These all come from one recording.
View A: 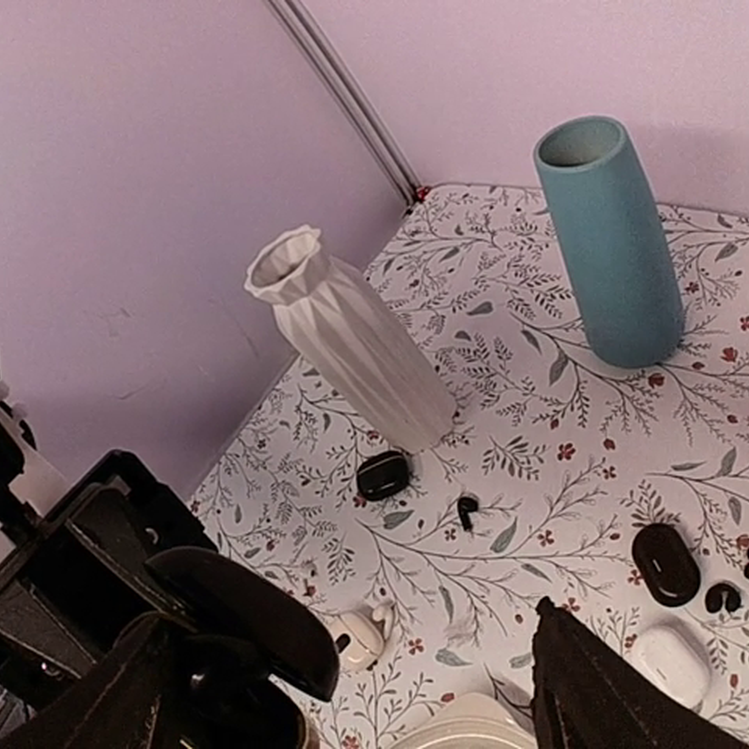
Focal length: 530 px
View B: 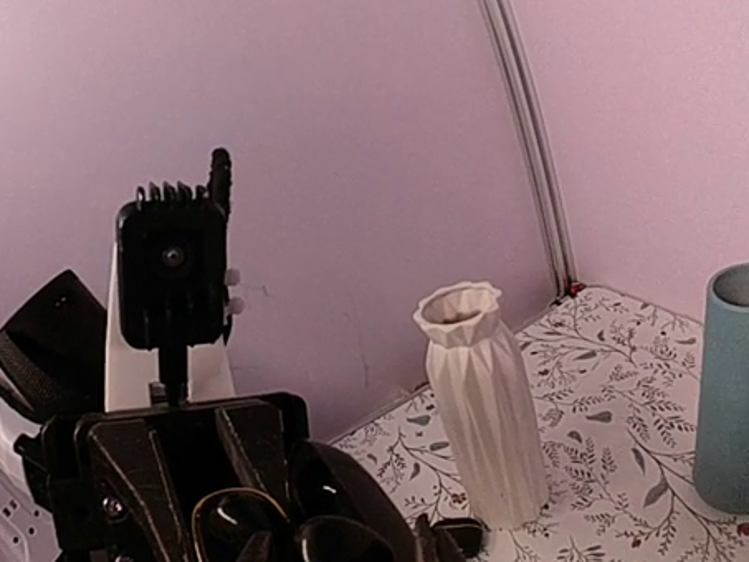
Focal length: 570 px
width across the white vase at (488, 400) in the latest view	0.075 m
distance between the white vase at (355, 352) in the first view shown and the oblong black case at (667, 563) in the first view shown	0.285 m
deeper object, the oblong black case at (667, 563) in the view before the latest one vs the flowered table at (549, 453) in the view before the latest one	the flowered table
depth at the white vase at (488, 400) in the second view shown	0.423 m
